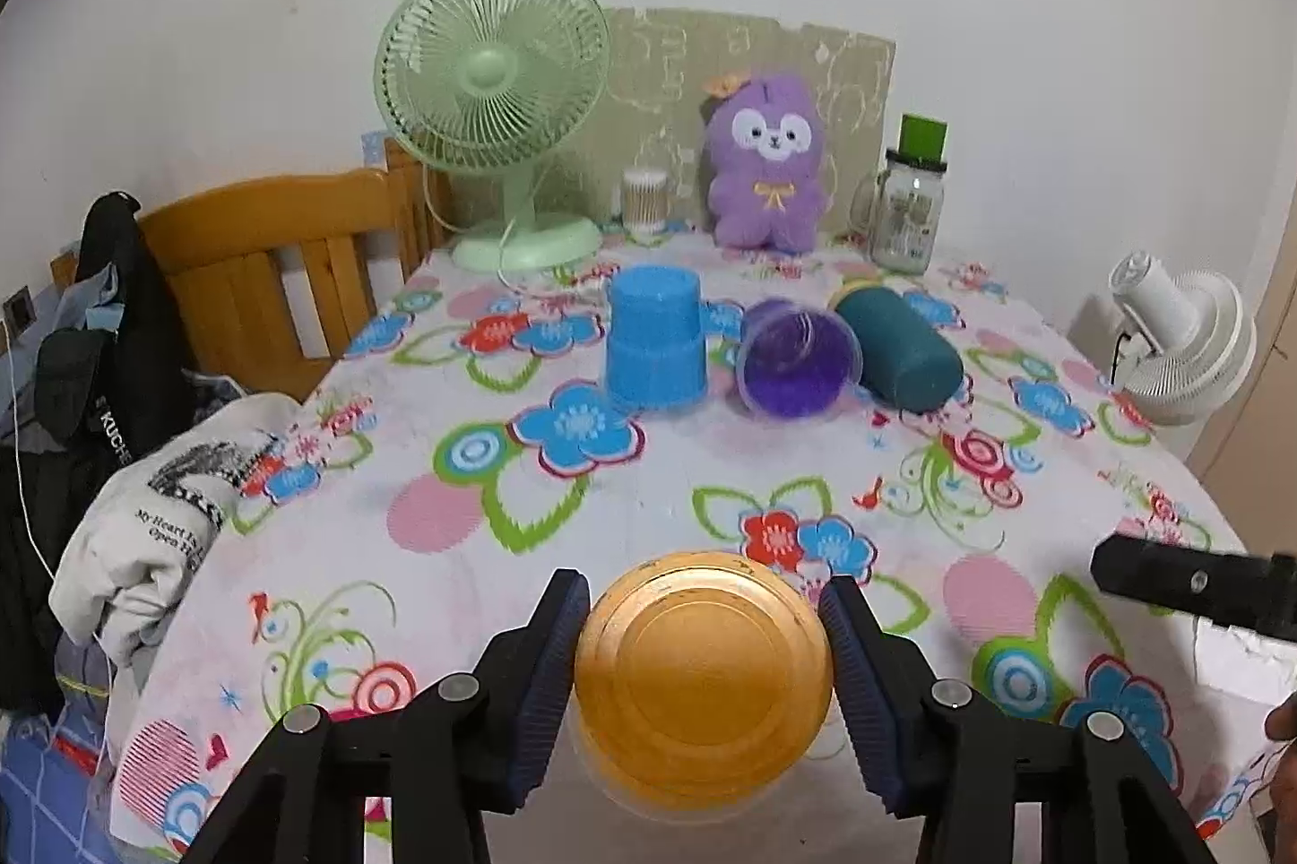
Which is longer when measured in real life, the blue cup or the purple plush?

purple plush

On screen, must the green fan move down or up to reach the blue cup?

down

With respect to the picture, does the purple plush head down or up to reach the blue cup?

down

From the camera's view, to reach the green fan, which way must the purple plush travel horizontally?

left

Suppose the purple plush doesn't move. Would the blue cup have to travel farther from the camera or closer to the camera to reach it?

farther

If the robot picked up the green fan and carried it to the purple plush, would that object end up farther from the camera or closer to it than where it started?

farther

